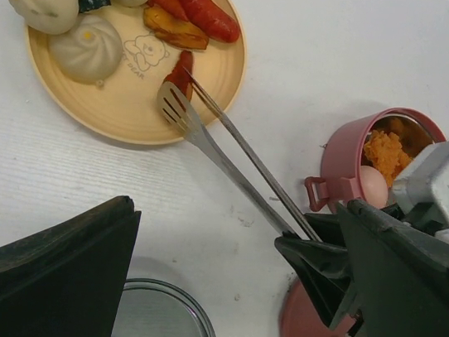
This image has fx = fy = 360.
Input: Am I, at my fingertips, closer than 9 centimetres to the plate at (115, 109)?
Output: no
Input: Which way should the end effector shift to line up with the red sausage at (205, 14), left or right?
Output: left
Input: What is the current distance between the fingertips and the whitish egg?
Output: 28.6 centimetres
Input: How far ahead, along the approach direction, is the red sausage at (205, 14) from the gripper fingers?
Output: 25.4 centimetres
